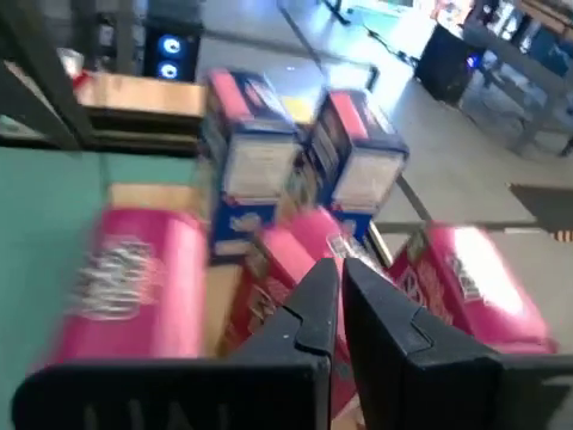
Input: I want the depth gap: how far behind the pink boxes at column 468, row 281 is the spot at pixel column 219, row 140? Give it in millimetres. Answer in JSON.
Output: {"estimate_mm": 68}
Input: Guess how far the spot at pixel column 521, row 212 is from the lens. Give it in millimetres. Answer in JSON.
Output: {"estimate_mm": 2187}
Input: Order the spot at pixel column 61, row 384 and the spot at pixel column 264, row 50 by distance to the camera: which is closest? Answer in JSON.
Output: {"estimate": "spot at pixel column 61, row 384"}
Input: Tell which is farther away: the spot at pixel column 172, row 147 or the spot at pixel column 480, row 133. Answer in JSON.
Output: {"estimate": "spot at pixel column 480, row 133"}
Input: Could you estimate how far the spot at pixel column 565, row 382 is from the camera? Give it in millimetres. Answer in JSON.
Output: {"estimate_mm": 33}
